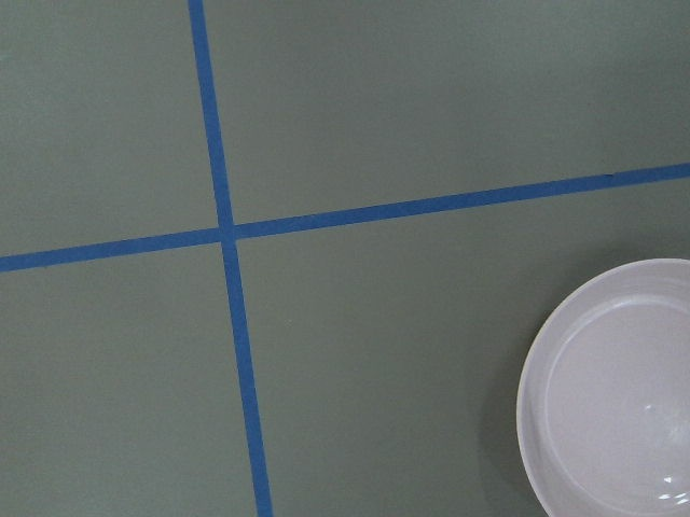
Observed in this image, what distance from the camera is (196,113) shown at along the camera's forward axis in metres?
0.347

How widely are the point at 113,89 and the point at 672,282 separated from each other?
401mm

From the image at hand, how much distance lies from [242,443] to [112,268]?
0.147 metres

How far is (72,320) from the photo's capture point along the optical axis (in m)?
0.338

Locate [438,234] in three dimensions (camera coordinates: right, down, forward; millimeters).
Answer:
(65, -18, 346)

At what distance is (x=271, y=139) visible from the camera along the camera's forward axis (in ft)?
1.140

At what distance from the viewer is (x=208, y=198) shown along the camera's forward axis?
1.130 feet

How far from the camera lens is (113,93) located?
1.138 feet

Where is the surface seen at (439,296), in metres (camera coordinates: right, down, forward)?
(0.065, 0.025, 0.344)

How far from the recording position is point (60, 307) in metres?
0.338

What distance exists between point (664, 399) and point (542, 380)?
0.085 metres

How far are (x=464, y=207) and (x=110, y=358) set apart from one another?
26.2cm

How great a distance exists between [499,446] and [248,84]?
0.303m

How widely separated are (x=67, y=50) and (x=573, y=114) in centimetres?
35.7

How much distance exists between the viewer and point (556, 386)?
336 millimetres

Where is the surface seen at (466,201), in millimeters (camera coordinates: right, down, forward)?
(84, -41, 348)

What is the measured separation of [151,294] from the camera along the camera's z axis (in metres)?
0.340

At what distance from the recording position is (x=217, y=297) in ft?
1.117
